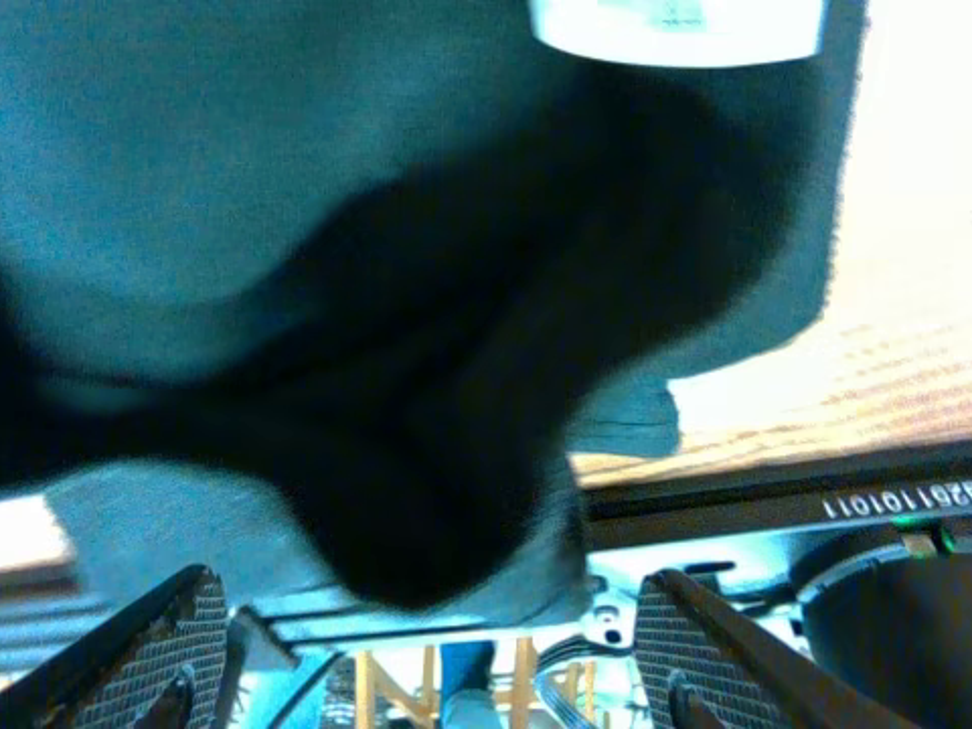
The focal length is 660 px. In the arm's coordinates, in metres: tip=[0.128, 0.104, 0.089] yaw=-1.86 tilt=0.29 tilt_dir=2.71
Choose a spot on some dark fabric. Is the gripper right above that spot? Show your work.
Dark fabric: at (478, 262)
Going straight down, the gripper lands at: (447, 267)
Error right in the picture ≈ 0.008 m
Error up in the picture ≈ 0.002 m
Picture right, in the arm's axes = (cos(yaw), sin(yaw)) = (cos(-1.86), sin(-1.86)) = (-0.285, -0.958)
Picture up, in the arm's axes = (-sin(yaw), cos(yaw)) = (0.958, -0.285)
Move = error right × picture right + error up × picture up = 0.008 × (-0.285, -0.958) + 0.002 × (0.958, -0.285) = (0.000, -0.008) m
Goal = tip + move = (0.128, 0.104) + (0.000, -0.008) = (0.128, 0.096) m
Distance to move = √(0.000² + (-0.008)²) = 0.008 m
Lined up (within 0.02 m)? 0.008 < 0.02, so yes
